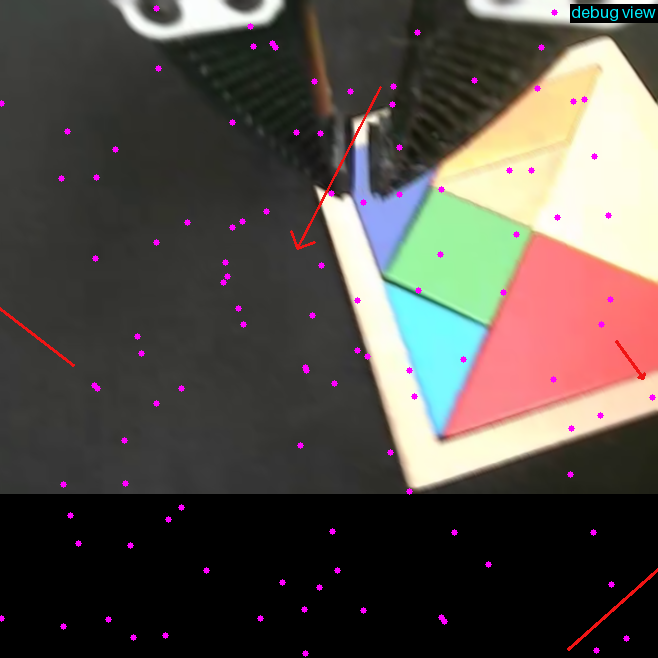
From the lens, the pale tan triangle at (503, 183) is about 19 cm away.
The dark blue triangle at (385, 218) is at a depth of 19 cm.
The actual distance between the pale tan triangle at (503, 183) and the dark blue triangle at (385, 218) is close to 4 cm.
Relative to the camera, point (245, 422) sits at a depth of 17 cm.
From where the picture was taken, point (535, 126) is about 19 cm away.
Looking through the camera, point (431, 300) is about 18 cm away.
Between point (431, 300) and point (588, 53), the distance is 11 cm.
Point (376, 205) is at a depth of 19 cm.
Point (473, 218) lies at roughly 18 cm from the camera.
